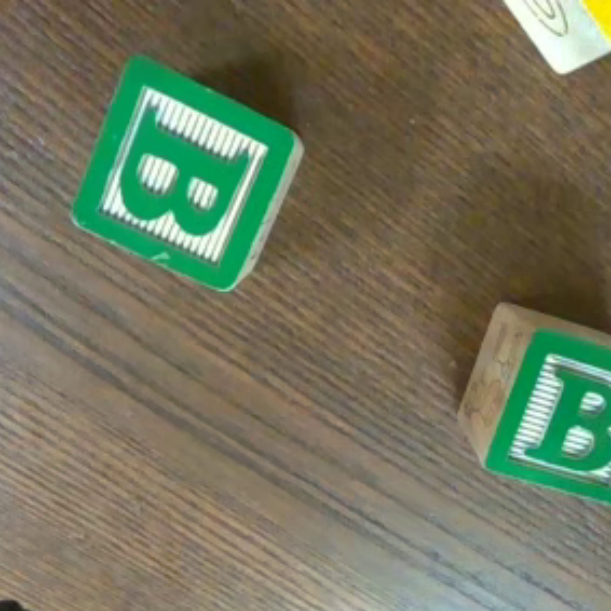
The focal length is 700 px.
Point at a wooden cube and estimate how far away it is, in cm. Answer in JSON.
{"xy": [577, 31], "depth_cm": 12.6}
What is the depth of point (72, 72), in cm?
14.0
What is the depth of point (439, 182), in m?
0.150
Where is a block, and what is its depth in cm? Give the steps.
Pixel: (195, 160)
Opposite edges: (101, 138), (273, 217)
Span in the image = √((273 − 101)² + (217 − 138)²) = 189 px
Real span ≈ 3.1 cm
Depth = focal length × real span / span in the image = 700 × 3.1 / 189 = 11.5 cm
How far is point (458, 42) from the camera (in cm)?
14.3
